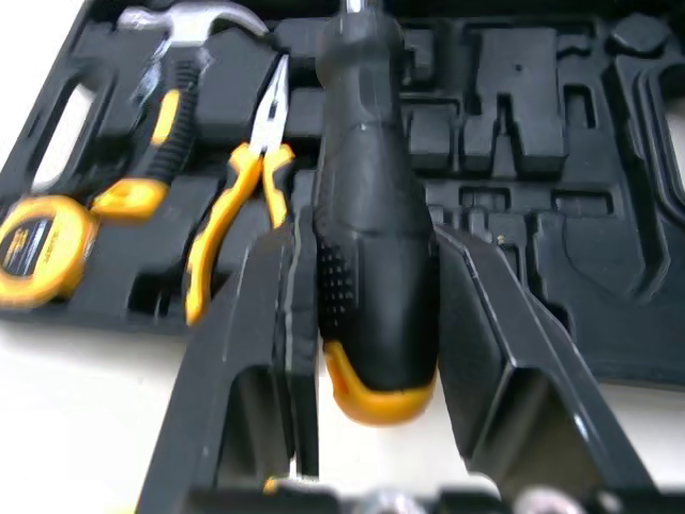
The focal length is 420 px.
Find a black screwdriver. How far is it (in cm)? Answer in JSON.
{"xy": [370, 235], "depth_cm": 7.6}
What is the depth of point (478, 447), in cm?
6.6
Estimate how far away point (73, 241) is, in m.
0.17
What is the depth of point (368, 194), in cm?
8.0
